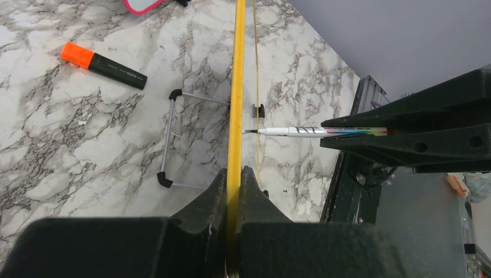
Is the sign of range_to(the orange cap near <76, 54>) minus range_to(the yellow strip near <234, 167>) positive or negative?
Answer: Positive.
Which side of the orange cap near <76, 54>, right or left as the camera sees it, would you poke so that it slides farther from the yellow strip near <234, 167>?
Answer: Right.
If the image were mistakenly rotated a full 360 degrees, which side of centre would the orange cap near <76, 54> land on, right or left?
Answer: Left.
